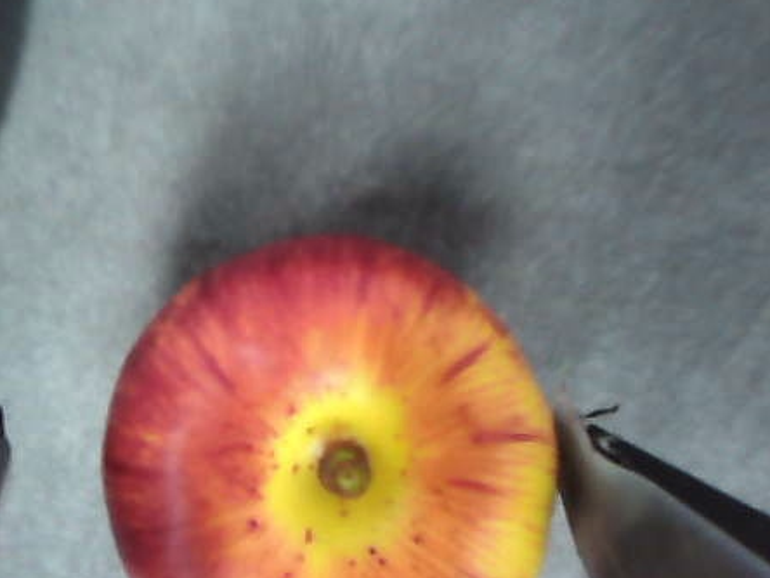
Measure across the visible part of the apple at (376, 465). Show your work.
Actual size ~ 6.4 cm
Edge pixels: (107, 433), (553, 487)
Apparent size = sqrt((553 - 107)**2 + (487 - 433)**2) = 449 px
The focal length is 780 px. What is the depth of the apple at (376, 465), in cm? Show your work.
Depth = focal length * actual size / apparent size = 780 * 6.4 / 449 = 11.1 cm
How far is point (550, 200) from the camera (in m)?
0.166
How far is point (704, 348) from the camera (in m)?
0.166
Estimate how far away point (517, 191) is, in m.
0.167
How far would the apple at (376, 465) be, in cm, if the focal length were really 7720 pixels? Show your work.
Depth = focal length * actual size / apparent size = 7720 * 6.4 / 449 = 110.0 cm
